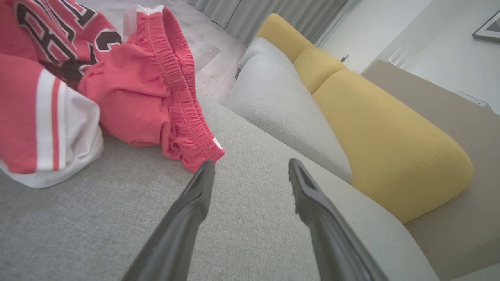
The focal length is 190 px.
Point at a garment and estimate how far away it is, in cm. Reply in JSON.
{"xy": [138, 83], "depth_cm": 17.2}
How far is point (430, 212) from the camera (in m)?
0.74
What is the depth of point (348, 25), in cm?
250.7
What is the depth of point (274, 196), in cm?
29.2
